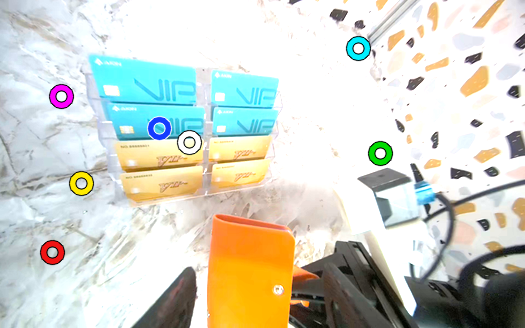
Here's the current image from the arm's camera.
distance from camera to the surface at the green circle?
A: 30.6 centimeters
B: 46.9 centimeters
B
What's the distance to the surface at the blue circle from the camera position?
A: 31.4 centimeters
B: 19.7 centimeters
B
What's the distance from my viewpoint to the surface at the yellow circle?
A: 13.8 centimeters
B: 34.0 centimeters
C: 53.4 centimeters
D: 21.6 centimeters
D
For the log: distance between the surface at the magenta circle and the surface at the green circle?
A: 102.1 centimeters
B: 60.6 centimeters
B
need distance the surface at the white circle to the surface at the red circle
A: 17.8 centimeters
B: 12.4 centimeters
A
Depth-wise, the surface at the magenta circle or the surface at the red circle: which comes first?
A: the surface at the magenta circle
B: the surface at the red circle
B
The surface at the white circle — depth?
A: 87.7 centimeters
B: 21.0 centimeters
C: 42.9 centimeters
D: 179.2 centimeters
B
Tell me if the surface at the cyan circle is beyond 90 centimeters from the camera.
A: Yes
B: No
B
